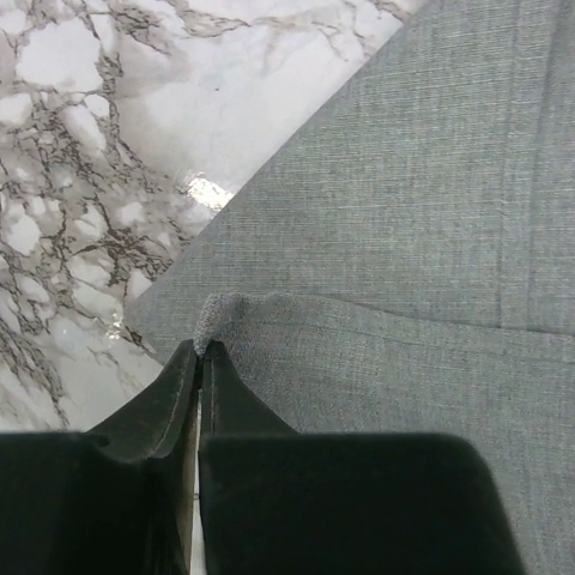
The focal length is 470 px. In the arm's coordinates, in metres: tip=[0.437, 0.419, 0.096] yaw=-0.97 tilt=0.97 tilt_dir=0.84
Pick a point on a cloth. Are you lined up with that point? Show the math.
Cloth: pixel (423, 228)
Going straight down, the gripper lands at: (255, 342)
Error right in the image ≈ 0.071 m
Error up in the image ≈ 0.046 m
Image right, in the arm's axes = (cos(yaw), sin(yaw)) = (cos(-0.97), sin(-0.97)) = (0.565, -0.825)
Image up, in the arm's axes = (-sin(yaw), cos(yaw)) = (0.825, 0.565)
Move = error right × image right + error up × image up = 0.071 × (0.565, -0.825) + 0.046 × (0.825, 0.565) = (0.078, -0.033) m
Goal = tip + move = (0.437, 0.419) + (0.078, -0.033) = (0.515, 0.386) m
Distance to move = √(0.078² + (-0.033)²) = 0.085 m
Lined up (within 0.02 m)? 0.085 ≥ 0.02, so no
